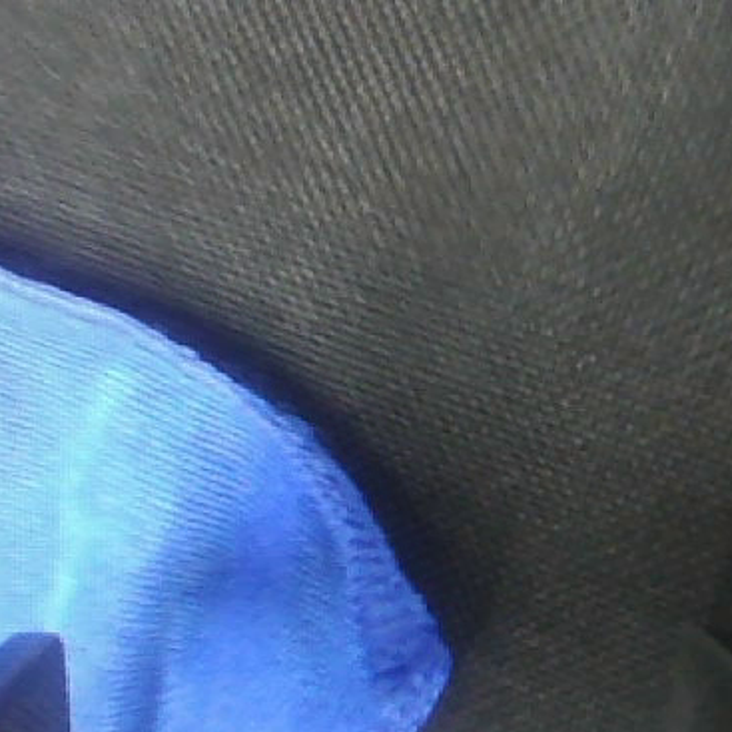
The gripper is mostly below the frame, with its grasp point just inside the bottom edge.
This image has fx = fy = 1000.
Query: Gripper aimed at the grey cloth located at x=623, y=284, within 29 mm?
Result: no
